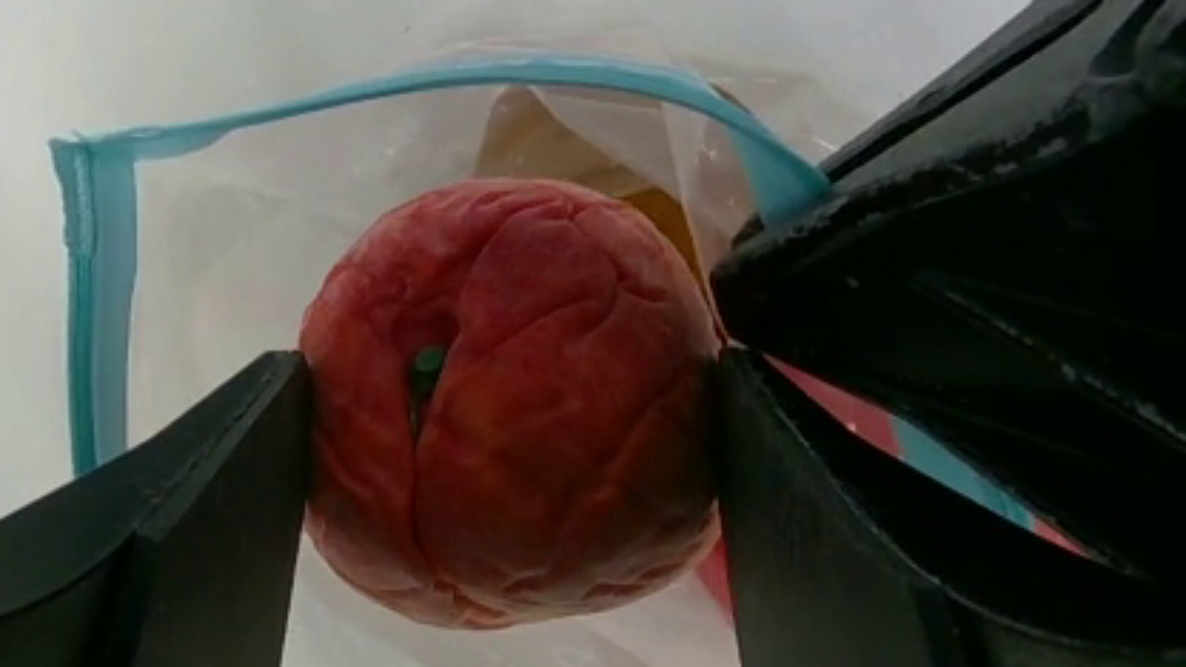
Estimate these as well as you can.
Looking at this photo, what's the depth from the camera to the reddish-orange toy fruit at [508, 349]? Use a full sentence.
The reddish-orange toy fruit at [508, 349] sits 13.2 centimeters from the camera.
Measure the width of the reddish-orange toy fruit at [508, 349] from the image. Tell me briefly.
The reddish-orange toy fruit at [508, 349] measures 4.9 centimeters across.
